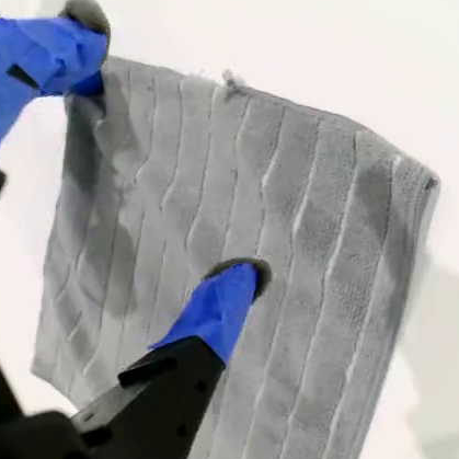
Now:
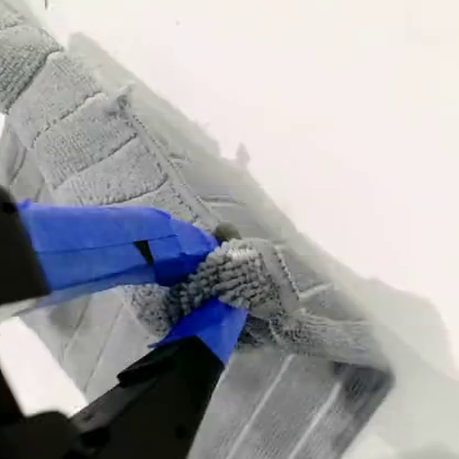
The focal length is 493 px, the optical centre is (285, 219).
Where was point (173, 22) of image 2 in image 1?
out of view
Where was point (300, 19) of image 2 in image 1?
out of view
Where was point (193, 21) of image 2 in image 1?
out of view
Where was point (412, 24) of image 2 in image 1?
out of view
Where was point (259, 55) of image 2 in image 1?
out of view
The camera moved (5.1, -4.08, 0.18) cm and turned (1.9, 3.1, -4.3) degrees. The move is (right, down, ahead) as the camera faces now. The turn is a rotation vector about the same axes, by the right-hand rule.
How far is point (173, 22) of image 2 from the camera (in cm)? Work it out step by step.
In image 1: out of view, so can't triangulate
Depth ≈ 23.5 cm
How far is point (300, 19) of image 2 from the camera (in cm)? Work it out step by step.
In image 1: out of view, so can't triangulate
Depth ≈ 19.8 cm
